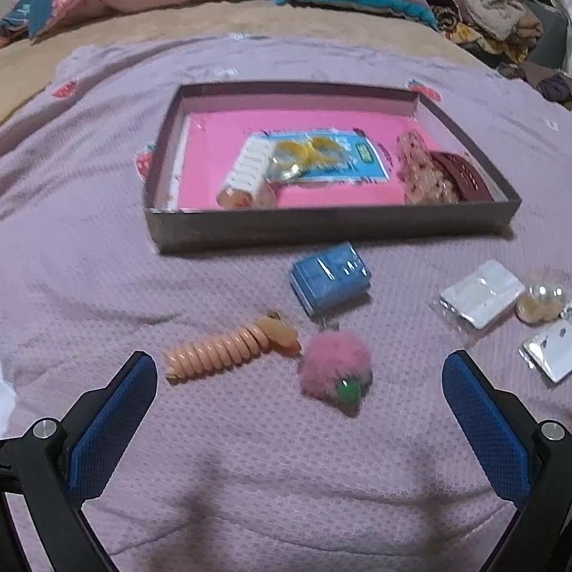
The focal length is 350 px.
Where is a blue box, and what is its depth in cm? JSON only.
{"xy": [330, 280], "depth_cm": 21.1}
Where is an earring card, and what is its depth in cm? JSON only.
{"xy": [556, 353], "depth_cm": 20.0}
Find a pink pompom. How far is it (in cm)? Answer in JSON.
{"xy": [336, 370], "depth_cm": 16.5}
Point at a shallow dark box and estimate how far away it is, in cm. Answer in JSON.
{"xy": [327, 227], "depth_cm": 24.1}
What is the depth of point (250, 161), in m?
0.25
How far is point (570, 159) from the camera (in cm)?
42.5
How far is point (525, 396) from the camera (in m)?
0.18
